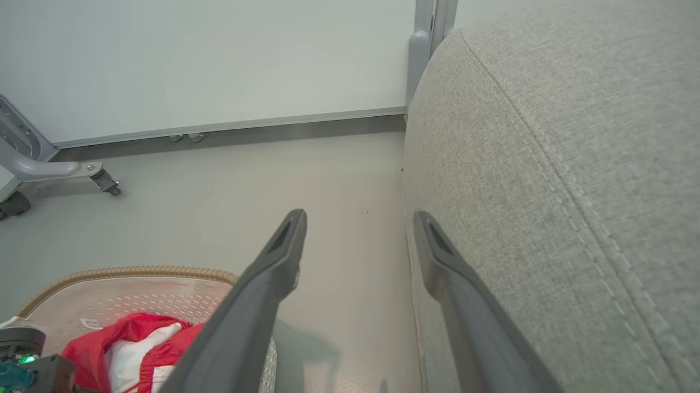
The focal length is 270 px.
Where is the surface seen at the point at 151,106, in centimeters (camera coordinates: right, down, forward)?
(-46.3, -21.2, 60.8)

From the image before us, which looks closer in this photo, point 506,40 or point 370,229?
point 506,40

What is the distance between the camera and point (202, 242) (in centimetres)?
51.2

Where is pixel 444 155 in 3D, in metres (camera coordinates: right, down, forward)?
(0.070, -0.030, 0.199)

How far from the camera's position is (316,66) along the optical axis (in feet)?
1.830

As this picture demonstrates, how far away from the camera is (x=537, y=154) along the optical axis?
0.131m

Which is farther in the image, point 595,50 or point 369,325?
point 369,325

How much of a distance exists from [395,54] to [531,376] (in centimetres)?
59.6

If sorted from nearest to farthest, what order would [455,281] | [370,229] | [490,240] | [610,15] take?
[455,281] < [490,240] < [610,15] < [370,229]

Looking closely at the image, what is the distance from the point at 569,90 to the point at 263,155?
62.8 cm

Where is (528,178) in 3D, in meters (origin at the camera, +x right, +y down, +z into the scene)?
(0.086, -0.009, 0.129)

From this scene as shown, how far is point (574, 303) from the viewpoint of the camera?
0.095 meters

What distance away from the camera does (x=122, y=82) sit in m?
0.563

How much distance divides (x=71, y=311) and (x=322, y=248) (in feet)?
1.124

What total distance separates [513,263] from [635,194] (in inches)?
2.04

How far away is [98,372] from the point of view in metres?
0.284

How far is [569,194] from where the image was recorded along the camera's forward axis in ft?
0.368

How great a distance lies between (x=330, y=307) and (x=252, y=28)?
0.524 metres

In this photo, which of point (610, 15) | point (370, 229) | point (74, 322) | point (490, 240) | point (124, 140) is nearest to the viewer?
point (490, 240)

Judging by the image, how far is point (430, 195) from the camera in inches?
8.52

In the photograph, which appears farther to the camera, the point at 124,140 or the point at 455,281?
the point at 124,140

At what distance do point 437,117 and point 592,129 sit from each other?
11.7 cm

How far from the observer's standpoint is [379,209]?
52.3 centimetres
